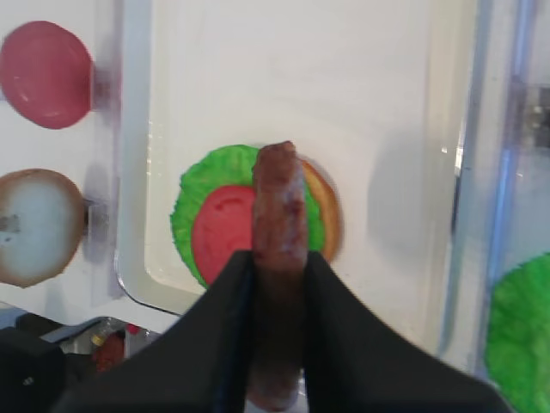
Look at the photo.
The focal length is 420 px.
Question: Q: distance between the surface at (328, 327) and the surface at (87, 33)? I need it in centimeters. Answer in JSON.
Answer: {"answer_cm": 37.7}

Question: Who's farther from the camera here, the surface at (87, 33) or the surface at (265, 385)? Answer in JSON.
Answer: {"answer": "surface at (87, 33)"}

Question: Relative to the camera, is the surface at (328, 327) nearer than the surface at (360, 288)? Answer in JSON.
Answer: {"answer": true}

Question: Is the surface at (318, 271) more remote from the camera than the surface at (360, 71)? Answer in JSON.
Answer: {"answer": false}

